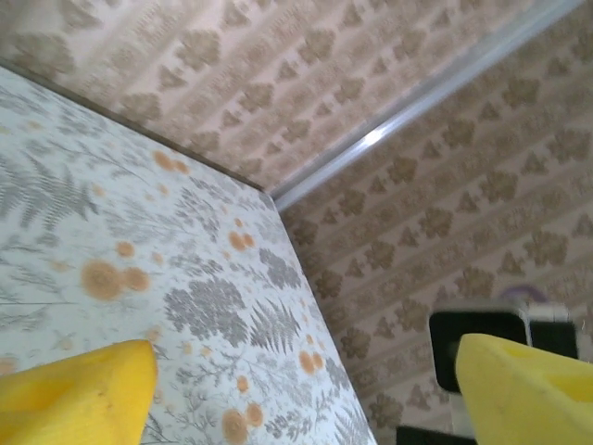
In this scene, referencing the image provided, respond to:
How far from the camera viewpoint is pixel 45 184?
14.88 inches

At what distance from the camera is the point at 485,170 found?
2.351 feet

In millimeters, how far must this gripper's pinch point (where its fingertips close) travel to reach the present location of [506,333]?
115

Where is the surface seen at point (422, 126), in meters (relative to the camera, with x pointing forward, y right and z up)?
(0.800, 0.274, 0.215)

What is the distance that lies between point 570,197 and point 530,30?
358mm

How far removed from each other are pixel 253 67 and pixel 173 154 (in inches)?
7.88

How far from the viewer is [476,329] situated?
16.7 centimetres

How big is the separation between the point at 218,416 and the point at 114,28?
0.49 m

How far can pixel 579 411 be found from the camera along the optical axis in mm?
58

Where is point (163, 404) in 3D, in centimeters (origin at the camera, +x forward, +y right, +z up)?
(35.2, -13.4, -17.8)

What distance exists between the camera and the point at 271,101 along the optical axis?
2.203 feet

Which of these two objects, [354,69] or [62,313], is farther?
[354,69]

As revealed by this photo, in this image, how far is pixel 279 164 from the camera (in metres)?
0.84

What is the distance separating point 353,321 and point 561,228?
428 mm

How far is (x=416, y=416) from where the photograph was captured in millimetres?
678

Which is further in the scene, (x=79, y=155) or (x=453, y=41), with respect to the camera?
(x=453, y=41)

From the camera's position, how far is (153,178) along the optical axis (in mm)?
540

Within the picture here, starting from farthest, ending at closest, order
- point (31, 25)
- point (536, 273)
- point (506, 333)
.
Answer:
point (536, 273) → point (31, 25) → point (506, 333)

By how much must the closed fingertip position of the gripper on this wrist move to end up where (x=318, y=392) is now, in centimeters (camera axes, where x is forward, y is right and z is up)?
(49.5, 2.9, -24.3)

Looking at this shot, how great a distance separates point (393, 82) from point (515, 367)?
0.77 metres

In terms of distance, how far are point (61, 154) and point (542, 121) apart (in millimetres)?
797

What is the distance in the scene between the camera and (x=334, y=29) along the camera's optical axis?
0.59 m

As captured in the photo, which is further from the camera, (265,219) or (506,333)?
(265,219)

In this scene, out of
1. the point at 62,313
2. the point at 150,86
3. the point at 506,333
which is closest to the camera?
the point at 506,333

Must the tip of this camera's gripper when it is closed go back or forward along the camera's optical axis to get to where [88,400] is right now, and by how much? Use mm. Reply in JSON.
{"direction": "back", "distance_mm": 26}

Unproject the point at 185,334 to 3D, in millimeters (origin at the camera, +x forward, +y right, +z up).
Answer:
(426, -135, -131)

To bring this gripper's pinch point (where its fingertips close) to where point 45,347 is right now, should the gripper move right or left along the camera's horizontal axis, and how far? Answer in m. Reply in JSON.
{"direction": "left", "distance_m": 0.211}
